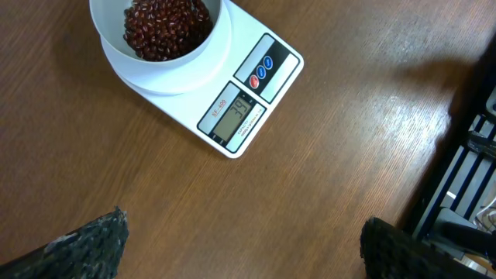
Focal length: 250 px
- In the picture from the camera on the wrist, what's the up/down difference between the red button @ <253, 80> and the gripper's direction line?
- 0.4 centimeters up
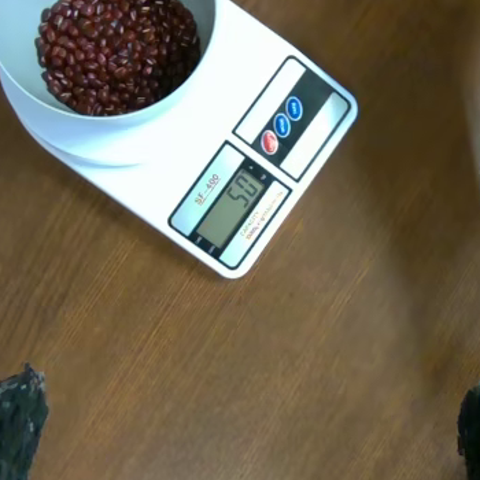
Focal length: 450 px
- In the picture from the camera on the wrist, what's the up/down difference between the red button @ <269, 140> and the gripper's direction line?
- 0.4 centimeters up
